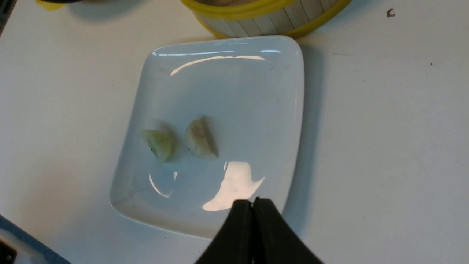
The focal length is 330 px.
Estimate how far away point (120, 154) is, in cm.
43.8
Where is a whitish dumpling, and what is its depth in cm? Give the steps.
Pixel: (199, 142)
Endpoints: (192, 120), (204, 159)
Span in pixels = √((204 - 192)² + (159 - 120)²) = 41 px
True span ≈ 4.9 cm
Depth = focal length · true span / span in pixels = 330 · 4.9 / 41 = 39.4 cm
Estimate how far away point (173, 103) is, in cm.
44.3
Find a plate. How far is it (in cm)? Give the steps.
Pixel: (230, 81)
Endpoints: (189, 235), (234, 39)
Span in pixels = √((234 - 189)² + (235 - 39)²) = 201 px
True span ≈ 23.7 cm
Depth = focal length · true span / span in pixels = 330 · 23.7 / 201 = 38.9 cm
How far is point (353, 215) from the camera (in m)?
0.313
